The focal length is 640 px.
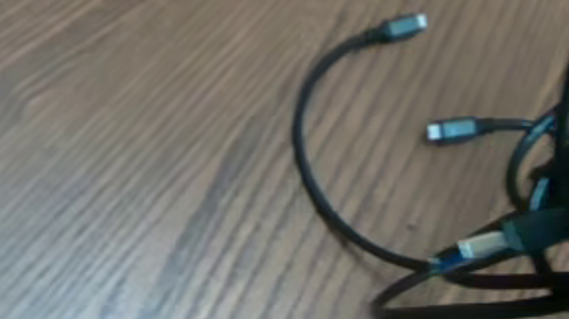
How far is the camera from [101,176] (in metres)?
0.277

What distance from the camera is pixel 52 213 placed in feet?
0.868

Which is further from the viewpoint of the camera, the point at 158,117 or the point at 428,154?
the point at 428,154

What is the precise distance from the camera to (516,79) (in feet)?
1.181

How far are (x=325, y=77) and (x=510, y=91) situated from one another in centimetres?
10.9

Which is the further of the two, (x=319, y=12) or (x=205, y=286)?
(x=319, y=12)

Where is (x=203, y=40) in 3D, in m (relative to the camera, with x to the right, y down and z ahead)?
(-0.040, -0.060, 0.322)

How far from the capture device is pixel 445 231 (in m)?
0.304

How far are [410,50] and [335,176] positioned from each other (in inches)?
3.74

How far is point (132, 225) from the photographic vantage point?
0.886ft

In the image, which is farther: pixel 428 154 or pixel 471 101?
pixel 471 101

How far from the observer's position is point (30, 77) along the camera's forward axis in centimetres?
29.0

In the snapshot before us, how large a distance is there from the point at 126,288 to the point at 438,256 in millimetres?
129

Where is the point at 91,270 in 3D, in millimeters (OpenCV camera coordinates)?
(-77, 44, 258)

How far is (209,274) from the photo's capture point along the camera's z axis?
0.268 m

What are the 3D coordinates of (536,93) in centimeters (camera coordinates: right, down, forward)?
(14.3, -3.7, 35.9)

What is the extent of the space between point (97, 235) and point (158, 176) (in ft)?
0.121

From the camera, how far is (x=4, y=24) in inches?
11.81

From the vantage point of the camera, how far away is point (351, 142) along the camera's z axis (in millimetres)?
315

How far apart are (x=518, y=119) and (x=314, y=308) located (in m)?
0.161

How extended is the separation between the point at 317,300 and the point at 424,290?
5.0 cm

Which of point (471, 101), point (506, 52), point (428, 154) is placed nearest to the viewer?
point (428, 154)

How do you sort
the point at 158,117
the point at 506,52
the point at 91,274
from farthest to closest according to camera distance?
the point at 506,52
the point at 158,117
the point at 91,274
